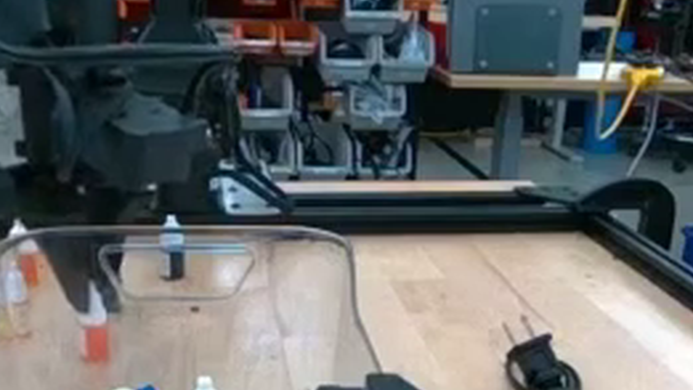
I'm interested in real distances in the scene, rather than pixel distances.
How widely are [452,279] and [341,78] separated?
5.276 feet

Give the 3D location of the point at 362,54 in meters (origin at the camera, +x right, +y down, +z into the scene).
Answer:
(0.035, -0.359, 2.261)

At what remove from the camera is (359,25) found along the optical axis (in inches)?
87.30

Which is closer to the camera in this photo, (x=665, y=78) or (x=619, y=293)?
(x=619, y=293)

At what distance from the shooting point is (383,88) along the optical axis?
2.272 m

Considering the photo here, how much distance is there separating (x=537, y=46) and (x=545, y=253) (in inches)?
66.89

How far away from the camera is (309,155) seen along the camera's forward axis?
93.95 inches

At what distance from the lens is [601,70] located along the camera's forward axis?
7.901 feet

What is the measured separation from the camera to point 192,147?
18.62 inches

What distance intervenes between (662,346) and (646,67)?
6.822 feet

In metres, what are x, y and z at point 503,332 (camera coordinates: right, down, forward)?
(0.102, 0.092, 0.569)

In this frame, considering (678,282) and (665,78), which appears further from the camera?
(665,78)

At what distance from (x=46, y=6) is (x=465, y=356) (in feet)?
1.029

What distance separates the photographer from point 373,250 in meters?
0.713

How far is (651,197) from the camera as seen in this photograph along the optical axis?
2.583ft

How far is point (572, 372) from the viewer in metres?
0.479

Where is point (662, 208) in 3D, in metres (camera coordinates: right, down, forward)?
(0.281, 0.014, 0.793)

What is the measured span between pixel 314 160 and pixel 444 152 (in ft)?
4.059

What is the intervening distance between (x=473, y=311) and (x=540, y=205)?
22.6cm

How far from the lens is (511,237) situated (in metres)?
0.773
